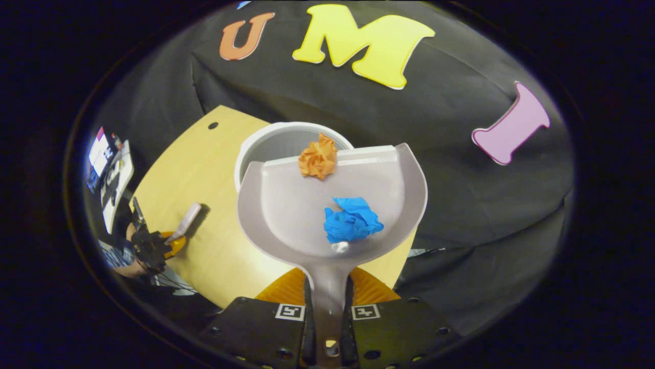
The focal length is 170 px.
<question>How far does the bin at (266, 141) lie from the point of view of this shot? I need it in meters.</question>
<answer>0.293 meters</answer>
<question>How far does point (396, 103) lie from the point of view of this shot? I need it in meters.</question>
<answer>0.322 meters</answer>
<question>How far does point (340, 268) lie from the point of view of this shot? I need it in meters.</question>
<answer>0.120 meters</answer>
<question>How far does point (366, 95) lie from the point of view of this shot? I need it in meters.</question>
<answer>0.344 meters</answer>
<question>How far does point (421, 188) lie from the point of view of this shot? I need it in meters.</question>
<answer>0.140 meters</answer>
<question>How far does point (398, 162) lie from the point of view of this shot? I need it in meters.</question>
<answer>0.176 meters</answer>
